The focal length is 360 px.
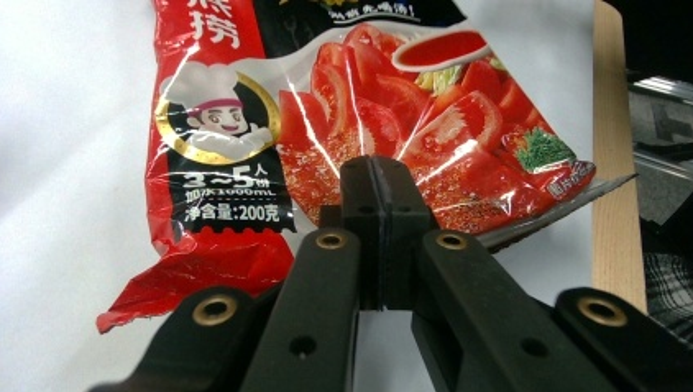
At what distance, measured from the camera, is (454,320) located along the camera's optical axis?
2.40 inches

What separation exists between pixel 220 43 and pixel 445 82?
0.285 feet

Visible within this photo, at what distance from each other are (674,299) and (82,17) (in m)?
0.374

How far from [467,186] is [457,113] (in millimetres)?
31

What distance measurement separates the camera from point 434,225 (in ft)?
0.288

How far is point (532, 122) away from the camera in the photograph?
12.7 centimetres

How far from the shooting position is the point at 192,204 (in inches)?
3.87

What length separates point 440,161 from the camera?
0.347ft

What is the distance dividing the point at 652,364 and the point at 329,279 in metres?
0.049

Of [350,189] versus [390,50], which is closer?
[350,189]

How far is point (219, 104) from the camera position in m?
0.120

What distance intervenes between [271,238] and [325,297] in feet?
0.102

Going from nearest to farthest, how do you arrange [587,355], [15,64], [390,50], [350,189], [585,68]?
1. [587,355]
2. [350,189]
3. [390,50]
4. [15,64]
5. [585,68]

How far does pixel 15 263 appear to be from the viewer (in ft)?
0.384

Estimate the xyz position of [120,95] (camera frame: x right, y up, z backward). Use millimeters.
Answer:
(-104, 46, -164)

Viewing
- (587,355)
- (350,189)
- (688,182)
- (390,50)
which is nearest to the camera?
(587,355)

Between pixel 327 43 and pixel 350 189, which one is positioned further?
pixel 327 43

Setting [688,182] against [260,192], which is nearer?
[260,192]

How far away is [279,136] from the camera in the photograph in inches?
4.32

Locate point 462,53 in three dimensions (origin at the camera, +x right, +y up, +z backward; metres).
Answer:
(0.048, 0.060, -0.149)

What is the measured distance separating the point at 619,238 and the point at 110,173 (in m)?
0.220

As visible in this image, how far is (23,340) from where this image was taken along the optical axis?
10.4 centimetres

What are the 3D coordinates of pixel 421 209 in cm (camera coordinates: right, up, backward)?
(1.7, -0.3, -8.3)
